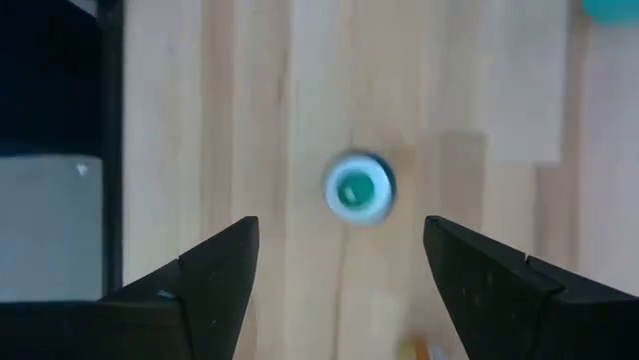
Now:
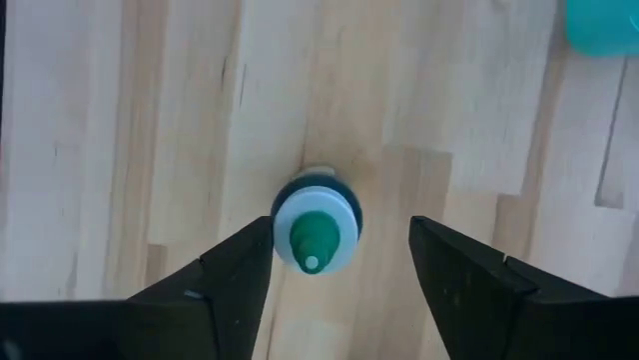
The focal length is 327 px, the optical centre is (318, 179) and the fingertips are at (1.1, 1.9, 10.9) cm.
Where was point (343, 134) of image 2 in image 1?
[384, 125]
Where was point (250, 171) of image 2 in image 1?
[308, 164]
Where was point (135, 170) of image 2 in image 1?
[218, 173]
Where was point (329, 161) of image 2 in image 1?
[374, 150]
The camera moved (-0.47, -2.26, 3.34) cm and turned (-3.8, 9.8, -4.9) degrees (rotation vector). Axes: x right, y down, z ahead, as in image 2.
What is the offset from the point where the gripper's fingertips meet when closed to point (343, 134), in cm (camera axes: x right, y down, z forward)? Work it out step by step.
Match in image 1: (384, 125)
Lens distortion: small
With the camera's turn undone = (384, 125) rotated by (3.8, -9.8, 4.9) degrees = (333, 107)
Disparity in y = 107 − 134 = -27 px
Pixels from centre = 107 − 179 = -72 px
Depth = (focal length × move down − pixels from centre × move ahead) / disparity = (327 × (-2.26) − (-72) × 3.34) / (-27) = (-739.02 − (-240.48)) / (-27) = -498.54 / (-27) = 18.5 cm
Right of the camera = (x − centre x) × depth / focal length = (343 − 318) × 18.5 / 327 = 1.4 cm
Down from the camera = (y − centre y) × depth / focal length = (134 − 179) × 18.5 / 327 = -2.5 cm
Offset = (right, down, depth) − fingertips = (1.4, -2.5, 18.5) − (1.1, 1.9, 10.9) = (0.3, -4.4, 7.6) cm
Would the fingertips close on that exact spot? no
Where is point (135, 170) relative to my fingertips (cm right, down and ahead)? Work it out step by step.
Match in image 1: (218, 173)
Lens distortion: small
With the camera's turn undone = (218, 173) rotated by (3.8, -9.8, 4.9) degrees = (154, 138)
Disparity in y = 138 − 170 = -32 px
Pixels from centre = 138 − 179 = -41 px
Depth = (focal length × move down − pixels from centre × move ahead) / disparity = (327 × (-2.26) − (-41) × 3.34) / (-32) = (-739.02 − (-136.94)) / (-32) = -602.08 / (-32) = 18.8 cm
Right of the camera = (x − centre x) × depth / focal length = (135 − 318) × 18.8 / 327 = -10.5 cm
Down from the camera = (y − centre y) × depth / focal length = (170 − 179) × 18.8 / 327 = -0.5 cm
Offset = (right, down, depth) − fingertips = (-10.5, -0.5, 18.8) − (1.1, 1.9, 10.9) = (-11.6, -2.4, 7.9) cm
Would the fingertips close on that exact spot? no
